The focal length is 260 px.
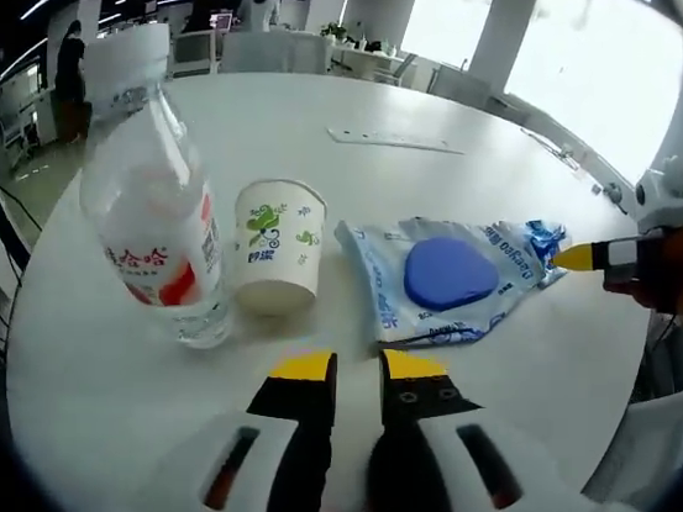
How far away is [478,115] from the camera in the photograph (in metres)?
0.914

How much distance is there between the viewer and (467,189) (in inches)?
14.46

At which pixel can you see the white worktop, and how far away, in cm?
(450,179), 37.7 cm

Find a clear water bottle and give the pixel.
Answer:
(153,222)

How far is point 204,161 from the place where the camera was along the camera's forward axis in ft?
0.968

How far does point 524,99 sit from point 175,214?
3.155m

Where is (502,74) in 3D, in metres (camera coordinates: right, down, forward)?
(1.749, -1.984, 1.940)

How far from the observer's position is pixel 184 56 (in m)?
1.452

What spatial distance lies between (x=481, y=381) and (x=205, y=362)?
0.201m

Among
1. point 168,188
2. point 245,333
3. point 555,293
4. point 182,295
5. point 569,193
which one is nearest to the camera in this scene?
point 168,188

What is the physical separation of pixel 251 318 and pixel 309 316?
1.67 inches

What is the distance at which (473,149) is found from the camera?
0.518 m

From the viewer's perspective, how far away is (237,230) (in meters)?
0.168

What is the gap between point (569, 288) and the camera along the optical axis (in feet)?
0.852

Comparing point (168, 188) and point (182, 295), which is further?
point (182, 295)

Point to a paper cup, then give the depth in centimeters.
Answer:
(279,247), 15.1 centimeters

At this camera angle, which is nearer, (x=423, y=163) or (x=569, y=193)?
(x=423, y=163)

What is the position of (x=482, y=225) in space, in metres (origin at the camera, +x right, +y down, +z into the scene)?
(0.187, -0.039, 0.309)

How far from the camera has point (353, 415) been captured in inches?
5.64

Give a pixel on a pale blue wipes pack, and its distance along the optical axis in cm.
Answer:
[444,278], 21.6 cm

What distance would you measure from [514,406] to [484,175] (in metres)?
0.415
